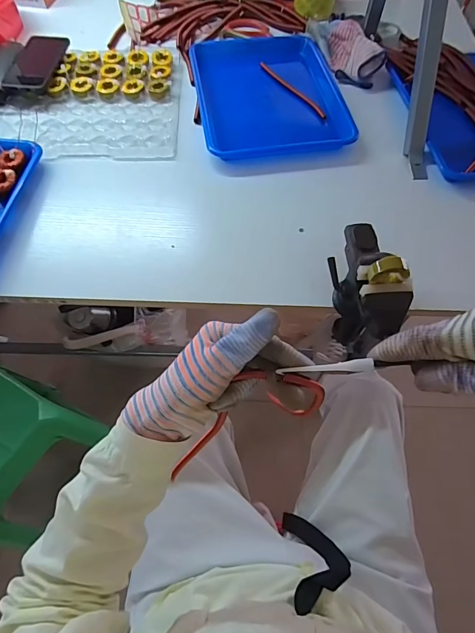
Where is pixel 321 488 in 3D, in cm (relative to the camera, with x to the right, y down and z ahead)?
(12.1, 24.8, 54.9)

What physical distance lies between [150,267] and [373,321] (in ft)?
1.01

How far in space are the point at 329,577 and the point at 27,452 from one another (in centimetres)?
58.7

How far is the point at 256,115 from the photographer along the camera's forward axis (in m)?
0.67

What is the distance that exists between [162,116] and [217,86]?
0.12m

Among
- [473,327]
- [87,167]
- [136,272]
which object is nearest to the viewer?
[473,327]

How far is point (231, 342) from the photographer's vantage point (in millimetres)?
280

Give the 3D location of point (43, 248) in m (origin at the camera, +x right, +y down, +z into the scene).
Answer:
(-0.273, -0.096, 0.534)

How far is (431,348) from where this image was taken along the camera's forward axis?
254mm

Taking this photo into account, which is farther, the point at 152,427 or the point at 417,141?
the point at 417,141

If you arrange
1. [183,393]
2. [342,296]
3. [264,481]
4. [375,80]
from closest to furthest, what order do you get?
[183,393] < [342,296] < [375,80] < [264,481]

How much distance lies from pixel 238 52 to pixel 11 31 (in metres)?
0.47

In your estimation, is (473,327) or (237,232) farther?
(237,232)

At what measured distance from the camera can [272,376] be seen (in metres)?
0.30

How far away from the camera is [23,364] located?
1263 mm

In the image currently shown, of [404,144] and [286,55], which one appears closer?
[404,144]

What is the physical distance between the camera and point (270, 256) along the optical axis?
53.5cm

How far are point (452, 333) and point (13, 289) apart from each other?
20.38 inches

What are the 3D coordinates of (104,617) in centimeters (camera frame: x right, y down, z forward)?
(-10.1, 22.7, 28.6)

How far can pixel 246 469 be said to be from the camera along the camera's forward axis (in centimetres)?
105.6

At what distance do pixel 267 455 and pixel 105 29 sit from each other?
1.07 metres

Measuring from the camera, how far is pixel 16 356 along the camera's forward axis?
1.26 meters

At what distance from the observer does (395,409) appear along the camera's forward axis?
55.4cm
